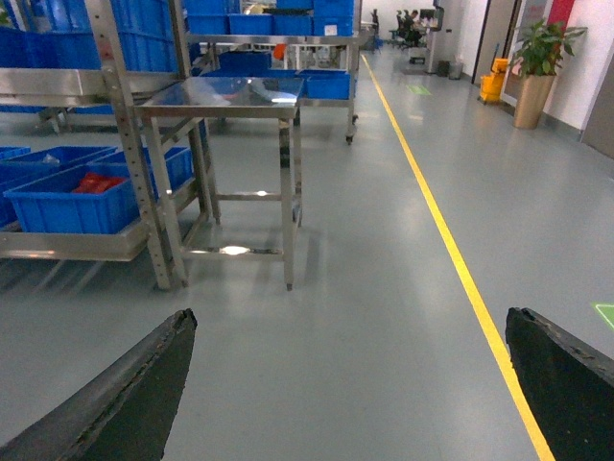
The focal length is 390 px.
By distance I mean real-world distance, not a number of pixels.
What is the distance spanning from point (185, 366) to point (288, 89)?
1.599m

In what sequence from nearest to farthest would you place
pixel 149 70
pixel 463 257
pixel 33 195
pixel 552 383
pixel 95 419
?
pixel 95 419 < pixel 552 383 < pixel 33 195 < pixel 149 70 < pixel 463 257

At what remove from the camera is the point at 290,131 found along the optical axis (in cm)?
132.7

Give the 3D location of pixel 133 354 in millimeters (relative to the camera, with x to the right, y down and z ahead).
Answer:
(-38, 24, 80)

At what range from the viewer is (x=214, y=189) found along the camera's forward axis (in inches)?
82.87

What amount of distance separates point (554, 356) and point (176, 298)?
5.598ft

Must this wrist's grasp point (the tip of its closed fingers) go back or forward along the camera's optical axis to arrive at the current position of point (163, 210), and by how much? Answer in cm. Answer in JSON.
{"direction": "forward", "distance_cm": 142.6}

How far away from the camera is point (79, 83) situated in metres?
1.094

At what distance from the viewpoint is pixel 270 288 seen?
5.599 ft

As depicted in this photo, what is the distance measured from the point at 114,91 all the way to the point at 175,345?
1.381 meters

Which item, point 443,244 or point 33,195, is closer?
point 33,195

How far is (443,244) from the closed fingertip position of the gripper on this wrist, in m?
2.042

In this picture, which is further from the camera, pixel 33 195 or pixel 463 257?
pixel 463 257

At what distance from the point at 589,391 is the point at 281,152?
1.337m

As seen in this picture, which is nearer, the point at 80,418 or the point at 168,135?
the point at 80,418

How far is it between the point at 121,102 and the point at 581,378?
1.429 meters

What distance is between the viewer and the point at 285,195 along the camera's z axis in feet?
4.765

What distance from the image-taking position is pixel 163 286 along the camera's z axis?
65.49 inches

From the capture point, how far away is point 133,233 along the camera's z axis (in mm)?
1435

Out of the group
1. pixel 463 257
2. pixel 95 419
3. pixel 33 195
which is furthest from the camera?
pixel 463 257

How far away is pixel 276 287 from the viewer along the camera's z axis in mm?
1714

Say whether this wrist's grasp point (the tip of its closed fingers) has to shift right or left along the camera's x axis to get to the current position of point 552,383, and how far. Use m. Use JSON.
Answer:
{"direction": "right", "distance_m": 0.043}

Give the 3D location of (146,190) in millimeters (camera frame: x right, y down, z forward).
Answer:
(-617, -180, 1418)

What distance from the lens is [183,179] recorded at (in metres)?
2.103

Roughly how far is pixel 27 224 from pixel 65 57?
68.1cm

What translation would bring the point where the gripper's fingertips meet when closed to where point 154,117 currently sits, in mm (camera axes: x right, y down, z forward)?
(-549, -437, 1206)

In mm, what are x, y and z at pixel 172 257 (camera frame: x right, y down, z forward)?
(-624, 80, 1699)
